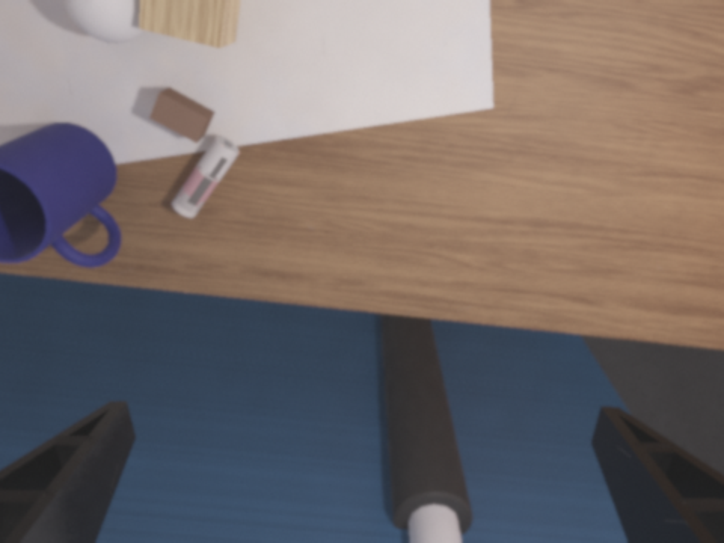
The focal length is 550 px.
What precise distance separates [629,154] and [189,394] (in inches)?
24.72

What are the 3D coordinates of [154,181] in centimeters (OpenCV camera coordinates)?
(-17.4, -7.5, 46.0)

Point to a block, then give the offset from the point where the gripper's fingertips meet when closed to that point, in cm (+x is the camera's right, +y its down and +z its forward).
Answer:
(181, 115), offset (-13.5, -15.2, 28.2)

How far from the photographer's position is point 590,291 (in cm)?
50.9

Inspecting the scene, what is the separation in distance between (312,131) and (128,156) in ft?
0.502

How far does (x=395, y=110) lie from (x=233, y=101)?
128 millimetres

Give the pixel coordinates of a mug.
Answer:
[11, 208]

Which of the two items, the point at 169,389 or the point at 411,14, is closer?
the point at 411,14

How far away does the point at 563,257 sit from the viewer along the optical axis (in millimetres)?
493

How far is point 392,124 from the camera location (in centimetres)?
43.9

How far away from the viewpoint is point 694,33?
410 millimetres

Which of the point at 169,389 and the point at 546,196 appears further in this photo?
the point at 169,389

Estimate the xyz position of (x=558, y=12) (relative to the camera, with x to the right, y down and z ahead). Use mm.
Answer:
(144, -189, 403)

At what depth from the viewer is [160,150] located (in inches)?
17.61

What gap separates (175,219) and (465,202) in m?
0.250

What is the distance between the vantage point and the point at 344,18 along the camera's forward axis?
1.325 feet

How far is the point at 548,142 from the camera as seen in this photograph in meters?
0.446

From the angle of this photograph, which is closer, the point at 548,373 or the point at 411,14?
the point at 411,14

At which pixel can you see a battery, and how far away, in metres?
[205, 177], 0.436 metres

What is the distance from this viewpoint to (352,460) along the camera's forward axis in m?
0.707
